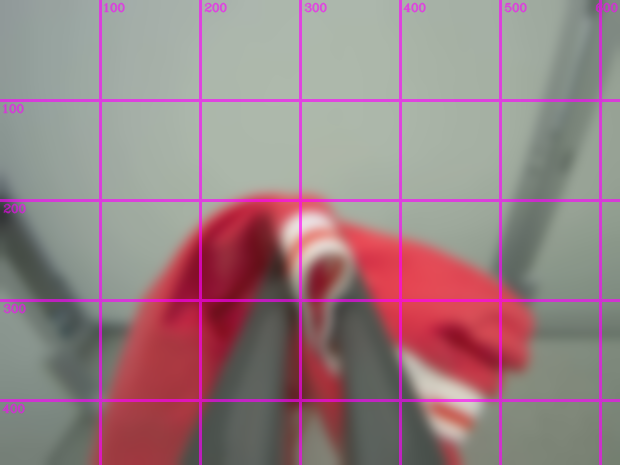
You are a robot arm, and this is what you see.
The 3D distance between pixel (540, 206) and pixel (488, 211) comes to 8 cm.
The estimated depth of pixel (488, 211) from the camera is 54 cm.
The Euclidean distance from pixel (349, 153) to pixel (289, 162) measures 10 cm.
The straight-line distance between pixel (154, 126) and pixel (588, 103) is 66 cm.
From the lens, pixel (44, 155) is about 55 cm away.
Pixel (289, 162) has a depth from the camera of 53 cm.
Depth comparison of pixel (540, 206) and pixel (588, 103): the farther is pixel (540, 206).
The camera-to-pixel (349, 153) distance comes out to 51 cm.
